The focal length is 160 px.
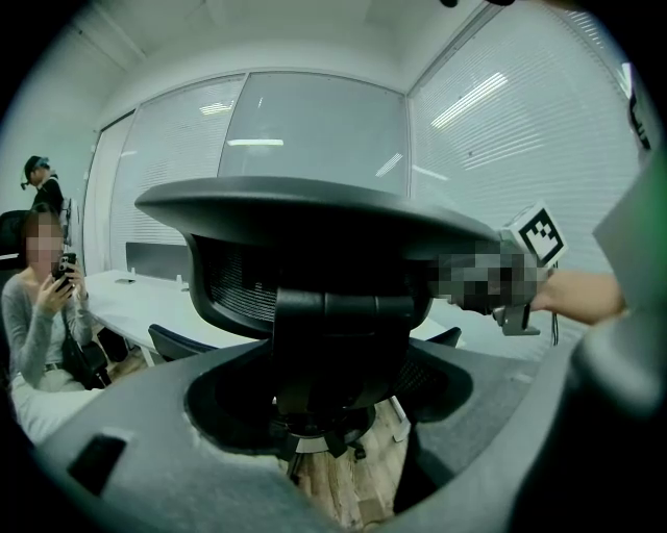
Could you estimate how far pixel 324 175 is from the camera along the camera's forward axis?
0.882 metres

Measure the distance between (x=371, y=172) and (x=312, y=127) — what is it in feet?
1.603

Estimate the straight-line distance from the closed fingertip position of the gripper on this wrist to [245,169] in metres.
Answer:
1.089

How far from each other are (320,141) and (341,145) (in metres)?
0.135

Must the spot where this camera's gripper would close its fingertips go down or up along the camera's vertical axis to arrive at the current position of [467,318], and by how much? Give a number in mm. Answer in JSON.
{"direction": "down", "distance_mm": 172}

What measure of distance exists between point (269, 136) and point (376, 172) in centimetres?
72.8

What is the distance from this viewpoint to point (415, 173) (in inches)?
35.03

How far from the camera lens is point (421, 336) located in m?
0.555

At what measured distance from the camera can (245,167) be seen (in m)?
0.800

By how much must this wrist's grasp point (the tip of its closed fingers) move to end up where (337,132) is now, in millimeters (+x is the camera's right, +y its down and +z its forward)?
(9, -911, 741)

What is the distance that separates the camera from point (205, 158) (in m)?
0.739

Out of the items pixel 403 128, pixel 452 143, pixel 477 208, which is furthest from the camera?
pixel 403 128

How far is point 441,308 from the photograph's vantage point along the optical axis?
667mm

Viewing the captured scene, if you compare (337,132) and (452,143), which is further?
(337,132)

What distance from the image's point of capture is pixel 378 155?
91.2cm

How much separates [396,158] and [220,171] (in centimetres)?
116.4

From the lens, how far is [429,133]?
0.711 metres

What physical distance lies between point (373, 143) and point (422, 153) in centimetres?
33.0

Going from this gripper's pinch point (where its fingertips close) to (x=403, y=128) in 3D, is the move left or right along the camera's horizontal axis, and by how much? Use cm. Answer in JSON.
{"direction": "right", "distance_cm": 51.0}

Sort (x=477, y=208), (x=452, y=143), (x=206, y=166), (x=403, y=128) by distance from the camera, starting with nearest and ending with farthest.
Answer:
(x=477, y=208)
(x=452, y=143)
(x=206, y=166)
(x=403, y=128)

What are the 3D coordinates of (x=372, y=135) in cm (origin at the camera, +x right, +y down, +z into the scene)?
(25.9, -87.8, 88.5)

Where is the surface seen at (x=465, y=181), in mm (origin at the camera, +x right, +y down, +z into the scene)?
(590, -374, 542)

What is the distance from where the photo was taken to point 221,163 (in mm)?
767

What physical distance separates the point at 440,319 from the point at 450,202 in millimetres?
574

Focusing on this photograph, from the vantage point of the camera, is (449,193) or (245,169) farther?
(245,169)

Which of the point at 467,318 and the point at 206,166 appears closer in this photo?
the point at 467,318

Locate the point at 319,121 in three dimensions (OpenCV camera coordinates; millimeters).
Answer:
(-99, -939, 821)
